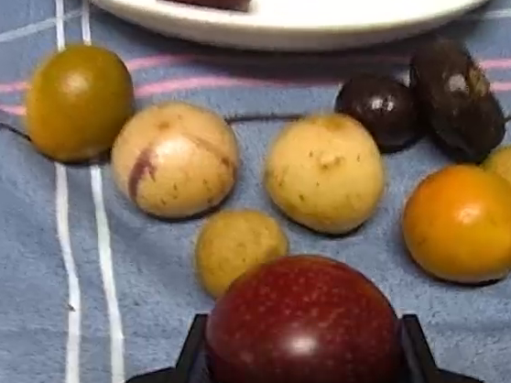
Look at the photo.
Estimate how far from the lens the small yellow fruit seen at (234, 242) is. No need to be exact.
16 centimeters
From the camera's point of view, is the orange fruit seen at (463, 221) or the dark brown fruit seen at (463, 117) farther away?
the dark brown fruit
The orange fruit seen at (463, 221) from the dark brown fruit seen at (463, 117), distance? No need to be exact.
4 centimeters
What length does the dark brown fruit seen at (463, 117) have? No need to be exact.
5 centimeters
